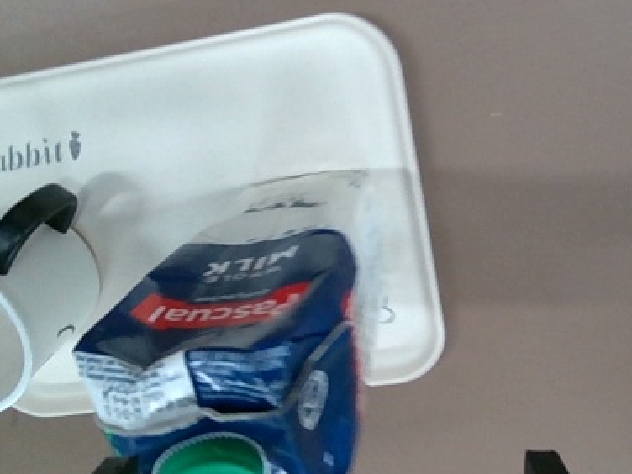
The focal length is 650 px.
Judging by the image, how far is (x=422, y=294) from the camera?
1.244ft

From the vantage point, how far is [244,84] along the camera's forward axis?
0.350m

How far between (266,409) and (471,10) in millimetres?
236

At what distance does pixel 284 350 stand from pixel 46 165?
0.273m

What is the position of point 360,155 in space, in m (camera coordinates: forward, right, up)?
(0.352, 0.025, 0.044)

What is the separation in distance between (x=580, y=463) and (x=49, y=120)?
392mm

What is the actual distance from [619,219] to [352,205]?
0.515 feet

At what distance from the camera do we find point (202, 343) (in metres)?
0.180

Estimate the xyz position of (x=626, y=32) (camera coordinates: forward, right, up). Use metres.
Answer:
(0.310, 0.155, 0.102)

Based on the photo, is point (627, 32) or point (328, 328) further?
point (627, 32)

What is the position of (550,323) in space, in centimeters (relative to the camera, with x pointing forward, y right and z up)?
(38.1, 14.1, -5.2)

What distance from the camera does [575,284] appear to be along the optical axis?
36.8 centimetres

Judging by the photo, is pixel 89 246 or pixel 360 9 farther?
pixel 89 246

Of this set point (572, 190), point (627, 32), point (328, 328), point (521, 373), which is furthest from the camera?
point (521, 373)

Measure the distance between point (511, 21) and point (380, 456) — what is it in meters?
0.291

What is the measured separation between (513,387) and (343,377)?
0.788 feet

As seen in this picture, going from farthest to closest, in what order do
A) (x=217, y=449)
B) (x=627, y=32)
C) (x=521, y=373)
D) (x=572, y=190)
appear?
(x=521, y=373) → (x=572, y=190) → (x=627, y=32) → (x=217, y=449)

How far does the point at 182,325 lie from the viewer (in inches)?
7.79

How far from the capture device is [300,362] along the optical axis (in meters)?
0.176

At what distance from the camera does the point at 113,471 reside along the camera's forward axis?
14.4cm

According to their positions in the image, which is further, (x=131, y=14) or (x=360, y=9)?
(x=131, y=14)

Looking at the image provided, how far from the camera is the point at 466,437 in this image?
16.69 inches

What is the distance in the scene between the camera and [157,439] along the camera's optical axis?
0.171 meters
